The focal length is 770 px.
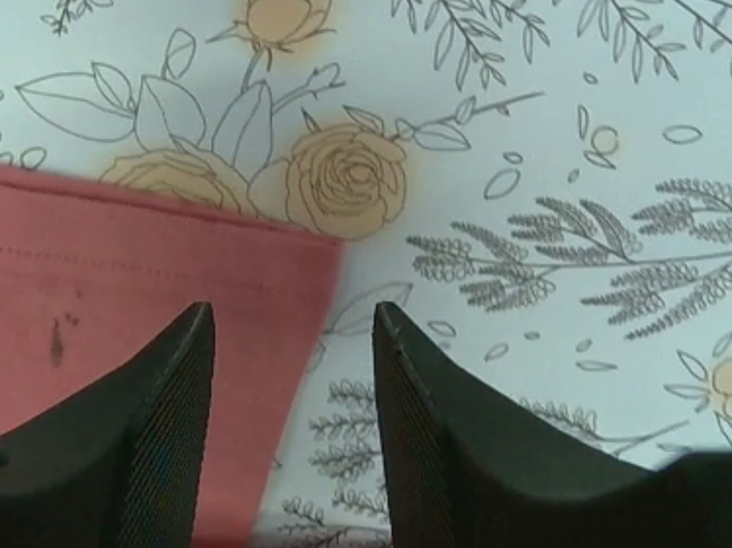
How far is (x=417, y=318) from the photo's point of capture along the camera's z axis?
0.592 ft

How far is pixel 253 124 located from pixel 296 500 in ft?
0.311

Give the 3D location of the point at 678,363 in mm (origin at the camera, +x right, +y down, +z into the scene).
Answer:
(73, 21, 189)

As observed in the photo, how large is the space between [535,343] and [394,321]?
0.201ft

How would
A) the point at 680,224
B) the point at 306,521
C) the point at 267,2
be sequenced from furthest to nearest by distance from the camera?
the point at 306,521 > the point at 680,224 > the point at 267,2

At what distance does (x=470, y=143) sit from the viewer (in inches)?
6.56

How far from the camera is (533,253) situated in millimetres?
176

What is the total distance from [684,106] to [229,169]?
3.85 inches

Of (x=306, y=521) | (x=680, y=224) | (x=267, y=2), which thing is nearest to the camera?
(x=267, y=2)

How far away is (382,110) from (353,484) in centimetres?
9.3

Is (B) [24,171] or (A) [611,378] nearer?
(B) [24,171]

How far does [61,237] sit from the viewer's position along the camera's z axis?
16.7 cm

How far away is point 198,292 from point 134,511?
0.315 feet

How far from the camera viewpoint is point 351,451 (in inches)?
7.55

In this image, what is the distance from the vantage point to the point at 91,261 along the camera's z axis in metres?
0.169

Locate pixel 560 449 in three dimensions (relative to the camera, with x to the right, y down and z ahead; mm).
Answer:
(20, 18, 83)

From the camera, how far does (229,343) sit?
0.178 metres

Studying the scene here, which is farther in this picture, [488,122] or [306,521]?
[306,521]

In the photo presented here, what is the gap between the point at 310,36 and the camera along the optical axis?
0.512ft

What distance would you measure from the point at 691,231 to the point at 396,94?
0.073 metres

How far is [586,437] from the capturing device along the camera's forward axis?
19.4 cm

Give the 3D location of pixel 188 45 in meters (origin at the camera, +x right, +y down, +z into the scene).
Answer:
(-0.037, -0.048, 0.155)

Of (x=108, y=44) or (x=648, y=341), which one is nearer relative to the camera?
(x=108, y=44)
